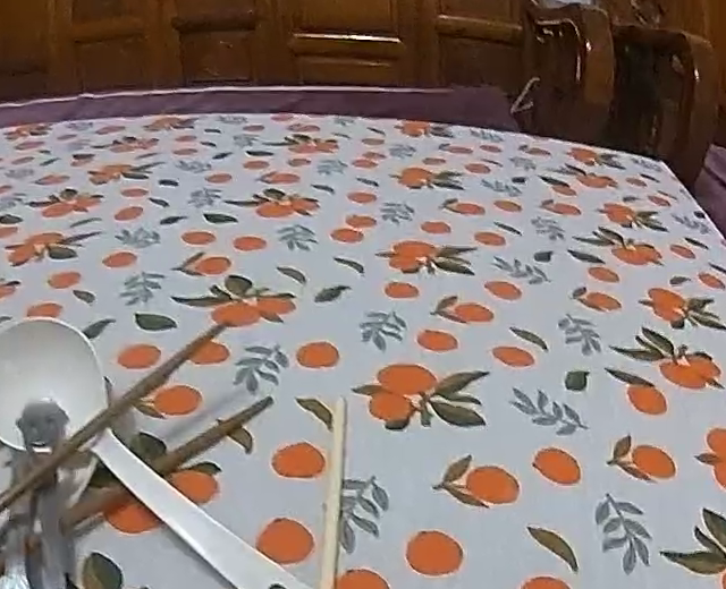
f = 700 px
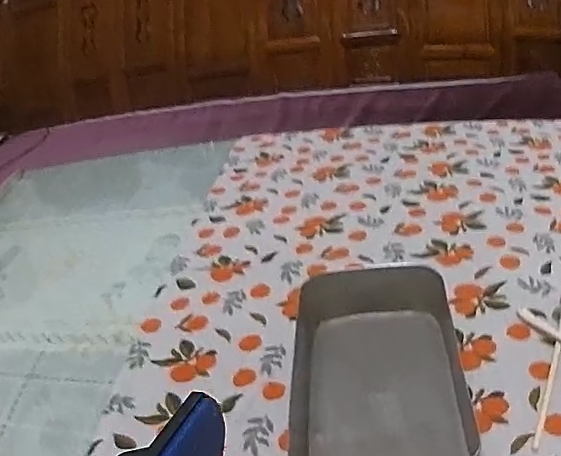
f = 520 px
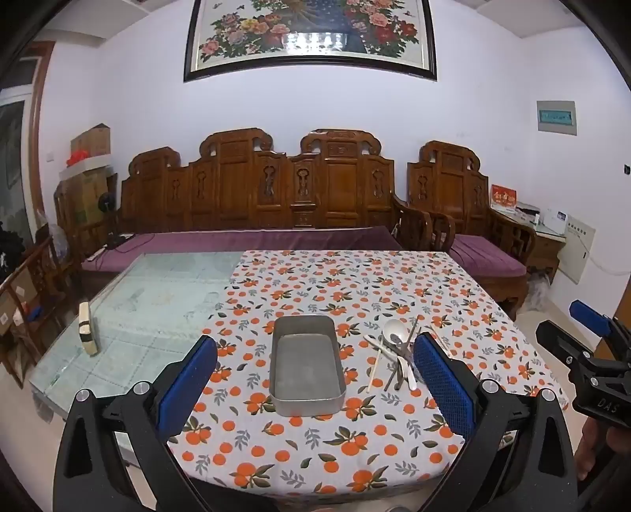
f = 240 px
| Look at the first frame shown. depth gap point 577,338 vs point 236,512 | 12 centimetres |
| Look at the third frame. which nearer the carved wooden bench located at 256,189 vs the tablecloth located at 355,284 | The tablecloth |
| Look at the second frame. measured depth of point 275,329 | 49 centimetres |
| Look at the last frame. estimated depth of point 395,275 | 77 centimetres |
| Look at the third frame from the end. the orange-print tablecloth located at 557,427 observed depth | 31 centimetres |
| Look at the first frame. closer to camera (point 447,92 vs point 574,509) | Point 574,509 |
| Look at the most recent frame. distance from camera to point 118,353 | 42 centimetres |
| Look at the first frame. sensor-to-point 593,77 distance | 72 centimetres |
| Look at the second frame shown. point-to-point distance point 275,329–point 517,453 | 25 centimetres |
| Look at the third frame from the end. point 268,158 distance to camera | 59 centimetres |
